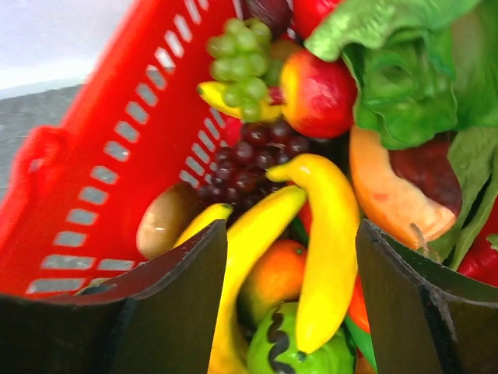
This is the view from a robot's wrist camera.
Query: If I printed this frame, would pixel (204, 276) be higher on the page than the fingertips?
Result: no
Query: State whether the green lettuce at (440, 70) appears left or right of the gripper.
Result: right
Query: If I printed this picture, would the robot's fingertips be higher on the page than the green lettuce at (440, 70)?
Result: no
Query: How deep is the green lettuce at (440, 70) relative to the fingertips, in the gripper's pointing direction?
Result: 4.6 inches
